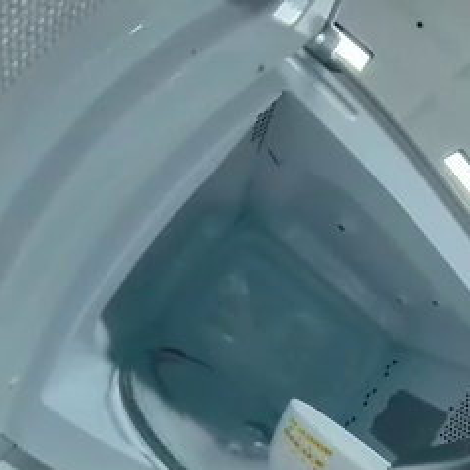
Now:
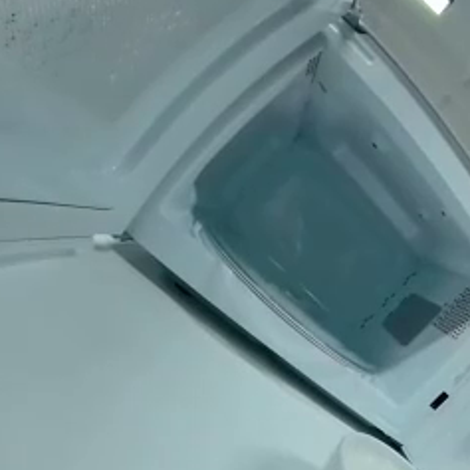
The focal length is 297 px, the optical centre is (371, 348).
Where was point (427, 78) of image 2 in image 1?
hidden
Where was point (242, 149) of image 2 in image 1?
[170, 246]
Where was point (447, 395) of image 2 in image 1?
out of view
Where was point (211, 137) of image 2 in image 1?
[102, 265]
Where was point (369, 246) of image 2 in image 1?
[339, 338]
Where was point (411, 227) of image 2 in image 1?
[386, 311]
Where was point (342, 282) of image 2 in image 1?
[313, 385]
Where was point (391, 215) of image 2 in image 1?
[361, 300]
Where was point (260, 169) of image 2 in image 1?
[197, 263]
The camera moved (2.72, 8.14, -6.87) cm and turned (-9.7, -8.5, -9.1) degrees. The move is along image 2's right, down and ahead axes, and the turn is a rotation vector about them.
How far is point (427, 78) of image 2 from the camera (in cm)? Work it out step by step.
Same point in image 1: hidden, so can't triangulate
Estimated depth ~ 298.4 cm
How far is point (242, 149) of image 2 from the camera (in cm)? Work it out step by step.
Same point in image 1: (170, 246)
Lens distortion: too large to triangulate
Estimated depth ~ 30.0 cm
